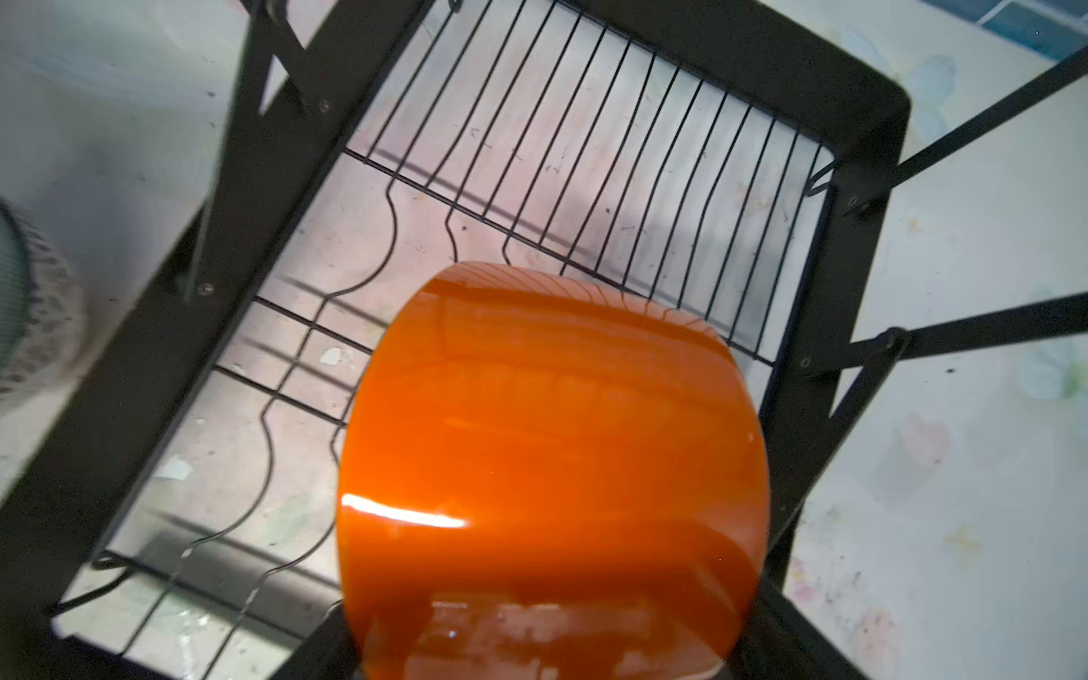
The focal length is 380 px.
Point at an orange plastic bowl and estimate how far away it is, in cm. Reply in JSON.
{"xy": [557, 497], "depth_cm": 6.3}
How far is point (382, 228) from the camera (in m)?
0.230
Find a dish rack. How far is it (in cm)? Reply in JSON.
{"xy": [613, 143], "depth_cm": 25.4}
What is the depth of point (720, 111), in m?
0.266
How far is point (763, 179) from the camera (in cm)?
26.6
